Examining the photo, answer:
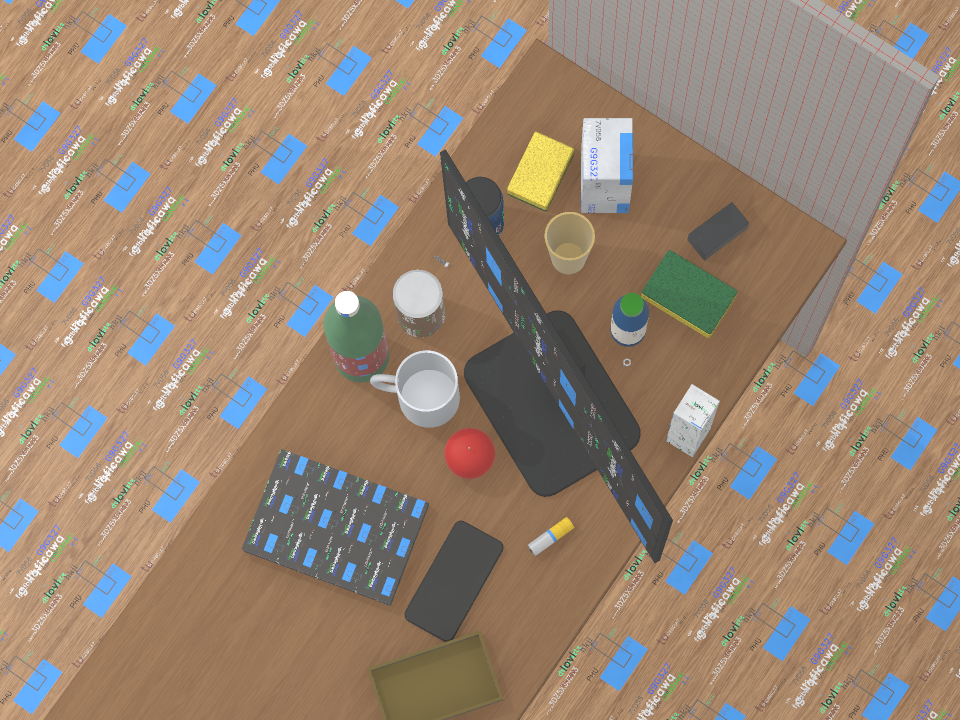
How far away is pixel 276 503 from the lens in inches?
140.22

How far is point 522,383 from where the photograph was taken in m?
3.602

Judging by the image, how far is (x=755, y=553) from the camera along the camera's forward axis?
443.7cm

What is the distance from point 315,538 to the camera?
355.0cm

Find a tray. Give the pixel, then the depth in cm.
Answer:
(437,681), 352.3 cm

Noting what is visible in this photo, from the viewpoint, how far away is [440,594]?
139.49 inches

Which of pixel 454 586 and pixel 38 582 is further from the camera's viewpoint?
pixel 38 582

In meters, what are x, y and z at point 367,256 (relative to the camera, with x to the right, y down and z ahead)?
(-0.193, -0.178, 4.561)

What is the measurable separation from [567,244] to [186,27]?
126.5 cm

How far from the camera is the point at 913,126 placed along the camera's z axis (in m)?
3.255

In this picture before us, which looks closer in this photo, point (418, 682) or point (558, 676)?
point (418, 682)

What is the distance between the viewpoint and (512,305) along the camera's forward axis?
3392 mm

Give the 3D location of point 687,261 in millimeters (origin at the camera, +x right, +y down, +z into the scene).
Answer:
(282, -134, 3614)

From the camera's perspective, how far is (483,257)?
11.166 ft

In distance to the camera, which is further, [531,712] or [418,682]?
[531,712]

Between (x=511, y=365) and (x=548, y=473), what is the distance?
0.157 metres

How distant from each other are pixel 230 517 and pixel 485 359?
1.330 ft

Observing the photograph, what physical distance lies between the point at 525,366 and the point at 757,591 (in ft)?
3.226
